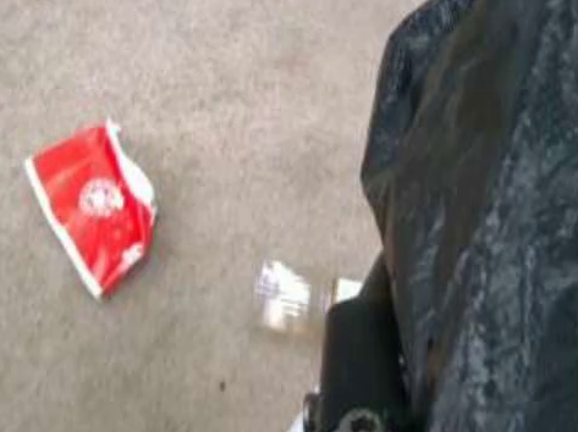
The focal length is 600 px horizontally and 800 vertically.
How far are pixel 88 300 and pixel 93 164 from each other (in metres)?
0.119

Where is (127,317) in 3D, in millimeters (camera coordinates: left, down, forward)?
(154, 76, 600)

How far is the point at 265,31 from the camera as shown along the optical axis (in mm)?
937

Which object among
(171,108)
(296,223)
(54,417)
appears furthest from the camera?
(171,108)

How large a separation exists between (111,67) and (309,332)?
1.339 feet

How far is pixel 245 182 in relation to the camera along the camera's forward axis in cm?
73.4

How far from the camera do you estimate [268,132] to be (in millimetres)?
797

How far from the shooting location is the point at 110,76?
820 millimetres

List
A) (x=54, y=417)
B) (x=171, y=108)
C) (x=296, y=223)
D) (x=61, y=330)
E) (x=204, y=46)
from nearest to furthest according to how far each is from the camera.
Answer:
(x=54, y=417) → (x=61, y=330) → (x=296, y=223) → (x=171, y=108) → (x=204, y=46)

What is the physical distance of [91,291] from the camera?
612 mm

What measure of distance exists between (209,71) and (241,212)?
0.217 meters

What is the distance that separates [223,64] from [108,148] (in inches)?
10.00

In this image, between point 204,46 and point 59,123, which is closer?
point 59,123

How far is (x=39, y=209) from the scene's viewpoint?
0.668m

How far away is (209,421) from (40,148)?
337 mm

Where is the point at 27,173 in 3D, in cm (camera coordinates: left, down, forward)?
(28.1, -3.2, 69.7)

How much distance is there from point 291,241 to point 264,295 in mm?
74

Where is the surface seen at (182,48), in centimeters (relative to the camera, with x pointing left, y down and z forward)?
(14.4, -17.4, 88.2)

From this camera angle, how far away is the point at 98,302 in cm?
60.7

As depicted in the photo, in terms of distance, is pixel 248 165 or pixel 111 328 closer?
pixel 111 328

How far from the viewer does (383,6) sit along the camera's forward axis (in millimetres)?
1042

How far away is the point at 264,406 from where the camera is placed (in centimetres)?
55.7
